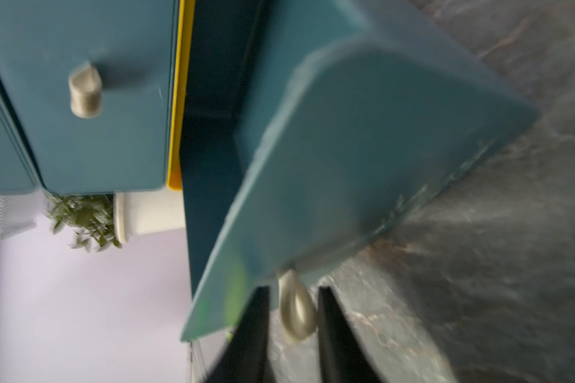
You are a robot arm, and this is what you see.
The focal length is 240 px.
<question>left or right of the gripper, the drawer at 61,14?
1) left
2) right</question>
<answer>1)</answer>
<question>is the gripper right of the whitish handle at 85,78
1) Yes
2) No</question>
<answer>1)</answer>
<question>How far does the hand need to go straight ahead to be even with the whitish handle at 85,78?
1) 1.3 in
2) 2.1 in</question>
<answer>2)</answer>
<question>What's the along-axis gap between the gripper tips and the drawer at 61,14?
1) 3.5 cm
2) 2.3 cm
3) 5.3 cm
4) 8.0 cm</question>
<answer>3)</answer>
